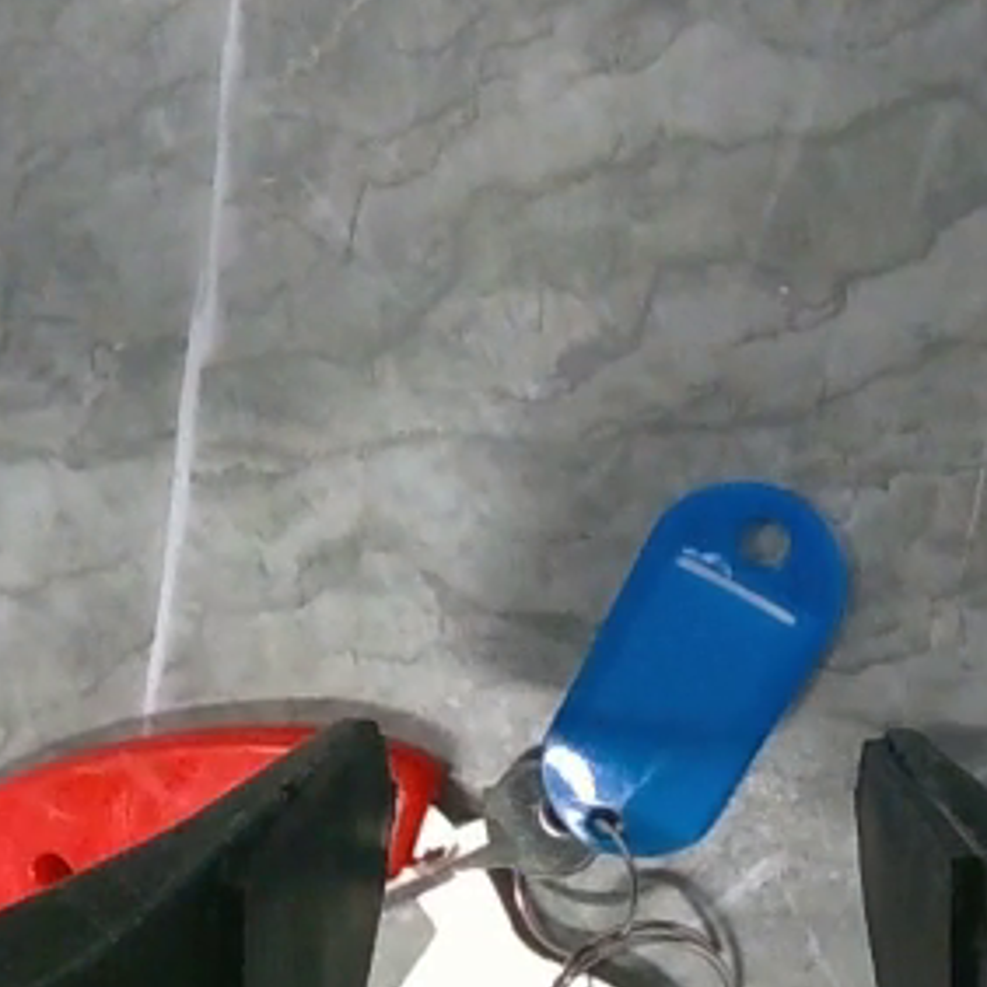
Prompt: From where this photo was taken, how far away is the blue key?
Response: 0.149 m

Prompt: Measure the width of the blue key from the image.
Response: 0.022 m

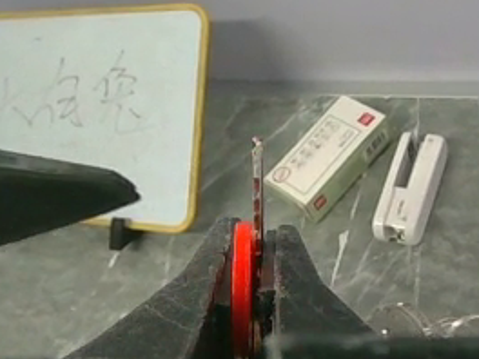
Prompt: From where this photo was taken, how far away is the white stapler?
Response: 0.605 m

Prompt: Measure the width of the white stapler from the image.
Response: 0.041 m

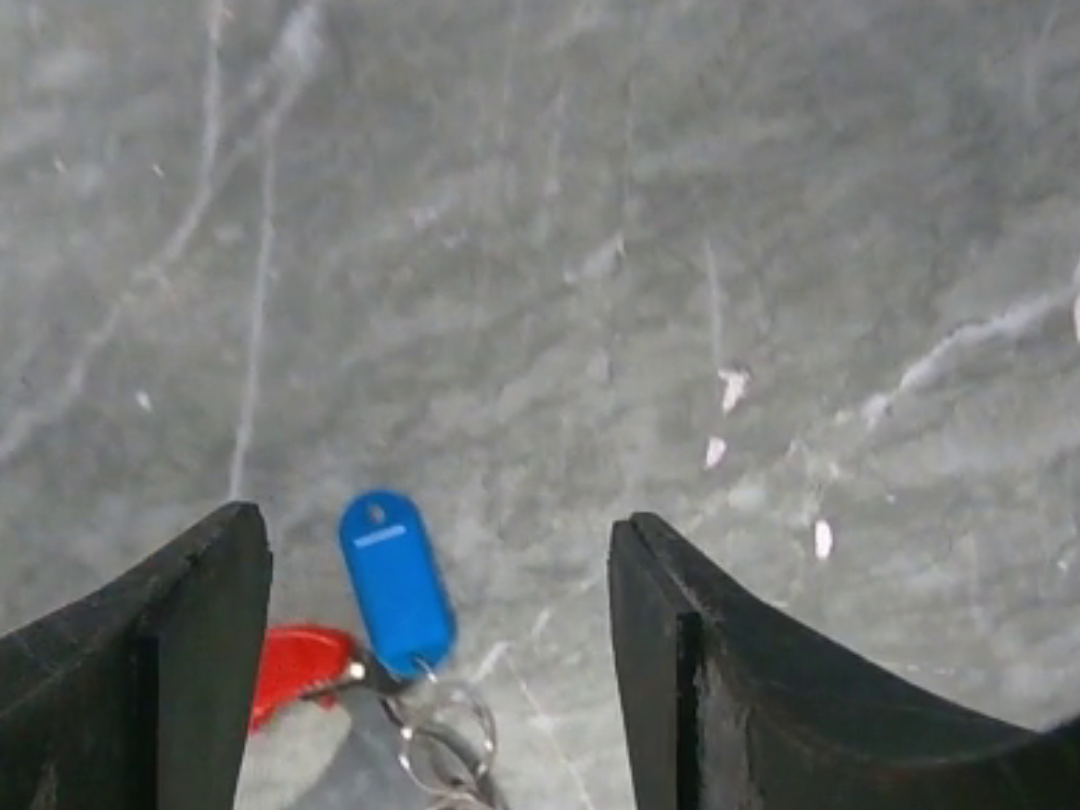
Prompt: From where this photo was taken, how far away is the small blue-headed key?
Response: 0.285 m

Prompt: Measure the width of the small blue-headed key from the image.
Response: 0.023 m

